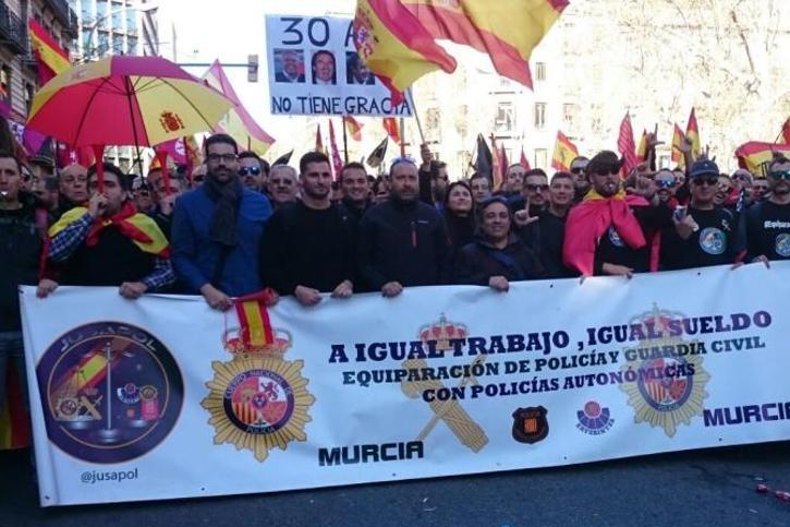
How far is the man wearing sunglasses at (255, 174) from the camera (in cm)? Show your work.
Edges: (253, 152), (253, 189)
Real span ≈ 28.8 cm
Apparent span = 189 - 152 = 37 px
Focal length ≈ 860 px
Depth = focal length × real span / apparent span = 860 × 28.8 / 37 = 669.4 cm
